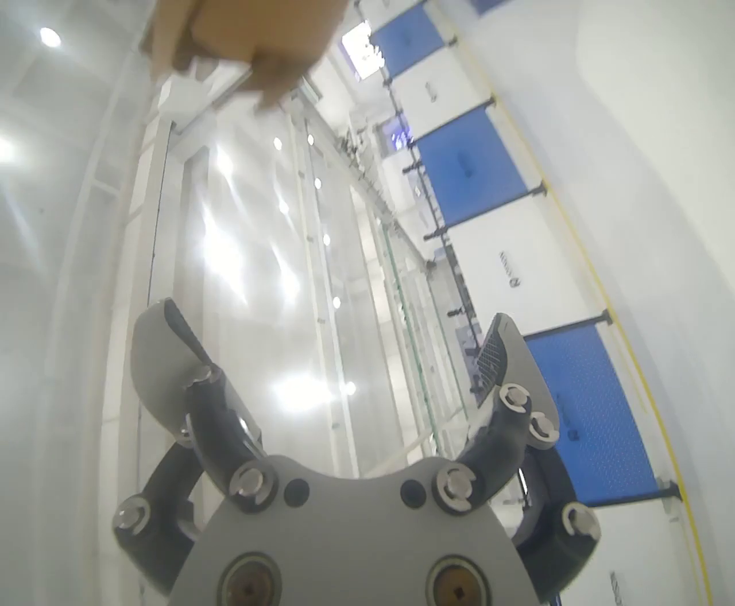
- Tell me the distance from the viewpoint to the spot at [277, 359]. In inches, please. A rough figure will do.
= 179
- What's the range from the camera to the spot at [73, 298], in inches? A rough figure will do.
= 139
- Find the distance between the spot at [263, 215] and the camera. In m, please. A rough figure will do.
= 5.43
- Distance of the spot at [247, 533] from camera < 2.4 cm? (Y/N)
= N.
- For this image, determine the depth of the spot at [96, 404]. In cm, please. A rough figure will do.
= 322
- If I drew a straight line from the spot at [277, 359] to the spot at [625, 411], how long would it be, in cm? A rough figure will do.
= 435
